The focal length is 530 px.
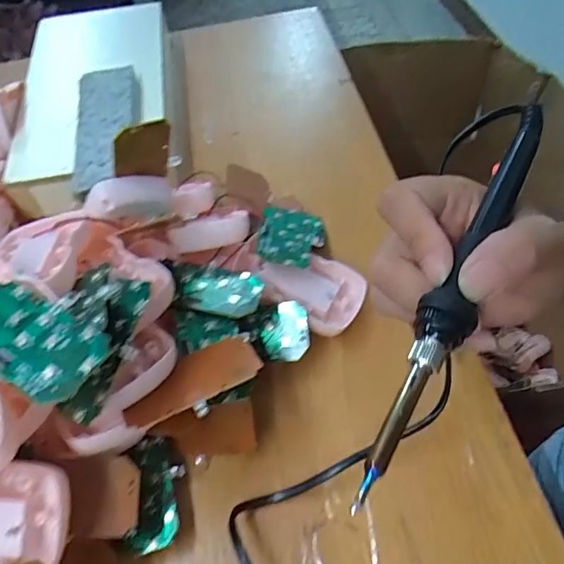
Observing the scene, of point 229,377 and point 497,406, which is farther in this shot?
point 497,406

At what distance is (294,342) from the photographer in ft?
1.113

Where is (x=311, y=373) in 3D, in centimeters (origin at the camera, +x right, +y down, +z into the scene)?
(2.0, 6.1, 35.1)

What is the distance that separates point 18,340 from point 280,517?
0.571 feet

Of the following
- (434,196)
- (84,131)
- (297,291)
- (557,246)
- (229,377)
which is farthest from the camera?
(84,131)

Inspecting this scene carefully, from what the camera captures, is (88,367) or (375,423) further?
(375,423)

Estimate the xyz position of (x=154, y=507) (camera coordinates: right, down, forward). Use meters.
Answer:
(-0.071, 0.126, 0.295)

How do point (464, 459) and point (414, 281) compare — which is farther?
point (464, 459)

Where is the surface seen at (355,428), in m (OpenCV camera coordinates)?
(0.046, 0.092, 0.330)

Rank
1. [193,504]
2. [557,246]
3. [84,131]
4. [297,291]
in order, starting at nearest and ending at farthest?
[557,246] < [193,504] < [297,291] < [84,131]

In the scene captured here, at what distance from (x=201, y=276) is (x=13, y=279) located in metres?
0.112

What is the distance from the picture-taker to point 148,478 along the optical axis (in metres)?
0.306

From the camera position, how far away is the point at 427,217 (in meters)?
0.221

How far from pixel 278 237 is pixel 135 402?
6.02 inches

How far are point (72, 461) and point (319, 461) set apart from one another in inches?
5.57

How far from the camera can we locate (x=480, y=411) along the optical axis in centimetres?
32.4

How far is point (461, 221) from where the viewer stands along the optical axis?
244 mm

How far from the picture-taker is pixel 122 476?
0.278m

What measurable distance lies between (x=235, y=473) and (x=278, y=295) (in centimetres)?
11.4

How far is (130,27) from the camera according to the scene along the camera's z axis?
50.9cm

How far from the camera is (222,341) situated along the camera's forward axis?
0.997 ft

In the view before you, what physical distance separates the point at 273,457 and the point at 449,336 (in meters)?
0.166

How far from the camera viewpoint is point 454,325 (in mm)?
203
